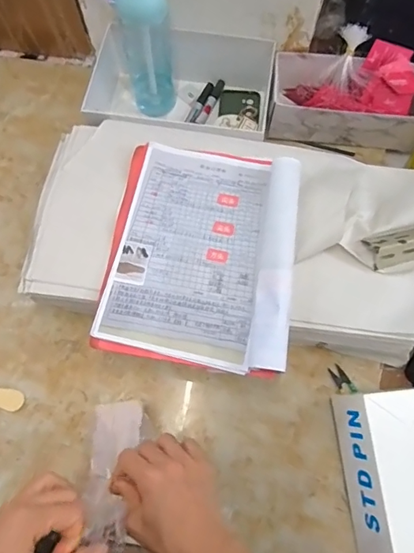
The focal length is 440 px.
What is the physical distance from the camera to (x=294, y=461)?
25.67 inches

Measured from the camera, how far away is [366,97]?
761 mm

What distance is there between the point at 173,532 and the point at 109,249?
0.366 meters

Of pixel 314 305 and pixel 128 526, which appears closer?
pixel 128 526

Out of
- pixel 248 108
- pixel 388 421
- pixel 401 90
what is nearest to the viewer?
pixel 388 421

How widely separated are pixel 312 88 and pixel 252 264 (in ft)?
1.239

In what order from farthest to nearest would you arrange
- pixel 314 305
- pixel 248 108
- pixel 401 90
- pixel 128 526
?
pixel 248 108 > pixel 401 90 > pixel 314 305 > pixel 128 526

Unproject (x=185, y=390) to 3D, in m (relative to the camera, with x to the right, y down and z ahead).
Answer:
(-0.032, 0.173, 0.681)

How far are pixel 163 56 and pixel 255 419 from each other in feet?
2.048

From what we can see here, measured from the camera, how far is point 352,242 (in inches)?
24.82

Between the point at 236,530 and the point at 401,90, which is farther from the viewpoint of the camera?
the point at 401,90

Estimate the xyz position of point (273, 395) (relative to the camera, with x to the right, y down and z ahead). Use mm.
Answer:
(102, 181, 683)

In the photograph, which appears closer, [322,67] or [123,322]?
[123,322]

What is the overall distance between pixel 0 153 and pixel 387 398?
77.1 centimetres

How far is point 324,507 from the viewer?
635mm

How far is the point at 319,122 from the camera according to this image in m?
0.767

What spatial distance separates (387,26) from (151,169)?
0.497m

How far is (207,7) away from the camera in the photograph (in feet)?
2.263

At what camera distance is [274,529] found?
613 mm

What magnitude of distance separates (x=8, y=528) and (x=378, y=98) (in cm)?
78.3

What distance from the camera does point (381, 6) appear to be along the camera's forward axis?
28.34 inches

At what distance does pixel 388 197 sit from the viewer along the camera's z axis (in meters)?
0.644

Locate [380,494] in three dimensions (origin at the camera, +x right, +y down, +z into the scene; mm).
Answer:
(212, 265, 551)
